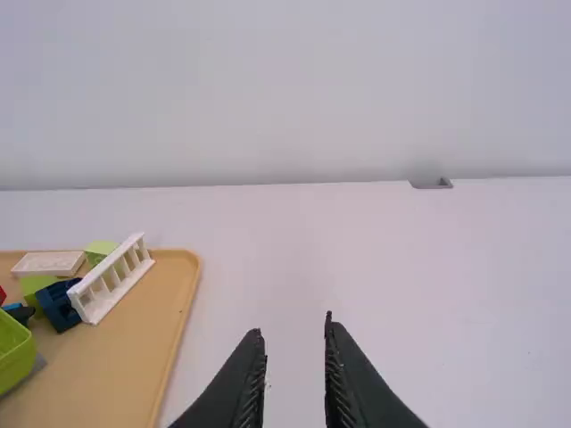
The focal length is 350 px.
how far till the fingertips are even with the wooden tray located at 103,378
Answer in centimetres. 12.3cm
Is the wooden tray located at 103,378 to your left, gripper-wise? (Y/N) Y
